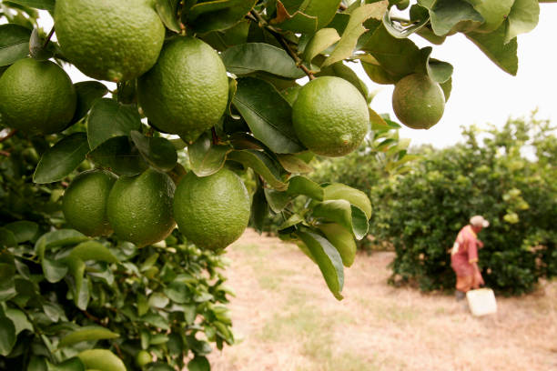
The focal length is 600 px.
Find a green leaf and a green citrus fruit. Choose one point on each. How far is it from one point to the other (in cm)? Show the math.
Green leaf: at (260, 60), depth: about 47.7 cm
Green citrus fruit: at (185, 88), depth: about 42.2 cm
Offset in the image plane: about 6.0 cm
Depth offset = 47.7 - 42.2 = 5.5 cm
Straight-line distance = sqrt(offset in the image plane^2 + depth offset^2) = sqrt(6.0^2 + 5.5^2) = 8.1 cm
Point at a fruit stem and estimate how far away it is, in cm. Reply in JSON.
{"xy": [281, 43], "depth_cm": 49.4}
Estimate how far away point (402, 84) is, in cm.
54.2
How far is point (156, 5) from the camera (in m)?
0.41
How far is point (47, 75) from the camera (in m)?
0.47
